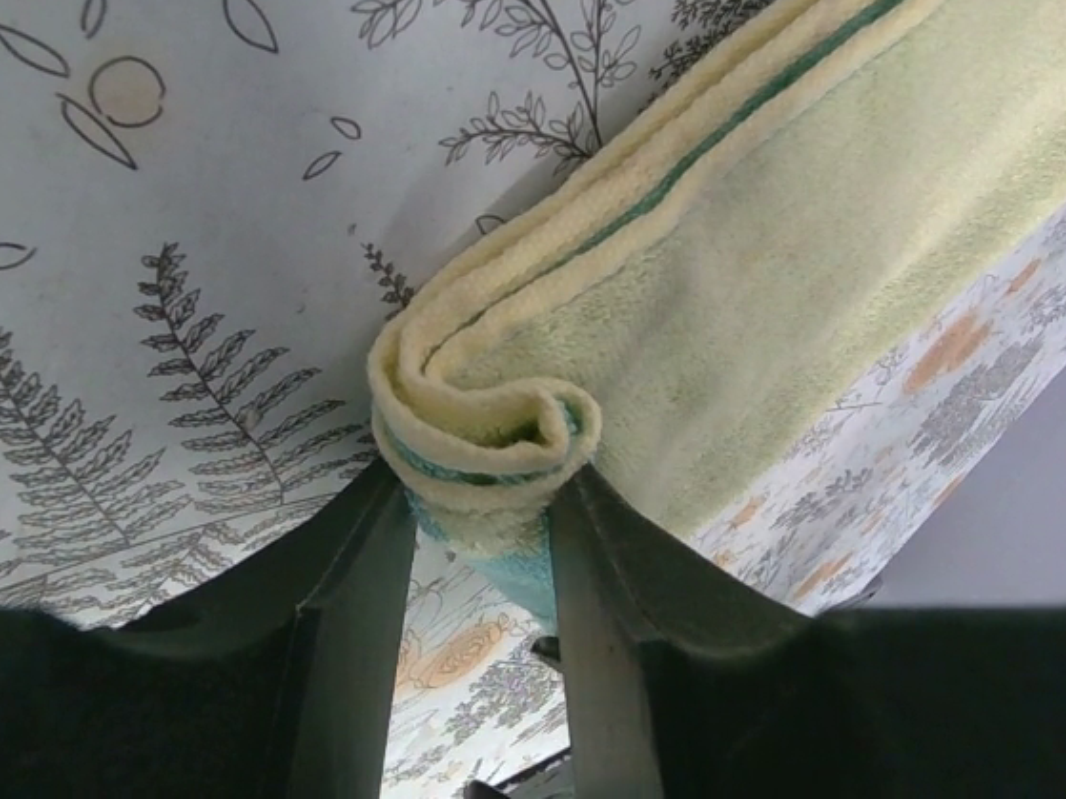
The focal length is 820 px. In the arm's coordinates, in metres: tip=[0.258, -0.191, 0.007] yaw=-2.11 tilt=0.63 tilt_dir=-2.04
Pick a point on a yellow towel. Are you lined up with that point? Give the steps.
Yellow towel: pixel (855, 155)
Spot straight below the gripper: (477, 457)
Offset right in the picture ≈ 0.084 m
Offset up in the picture ≈ 0.035 m
Picture right, in the arm's axes = (cos(yaw), sin(yaw)) = (cos(-2.11), sin(-2.11)) = (-0.513, -0.858)
Picture up, in the arm's axes = (-sin(yaw), cos(yaw)) = (0.858, -0.513)
Move = offset right · picture right + offset up · picture up = 0.084 · (-0.513, -0.858) + 0.035 · (0.858, -0.513) = (-0.013, -0.090) m
Target = tip + move = (0.258, -0.191) + (-0.013, -0.090) = (0.245, -0.281) m
Distance to move = √((-0.013)² + (-0.090)²) = 0.091 m
Lined up (within 0.02 m)? 0.091 ≥ 0.02, so no
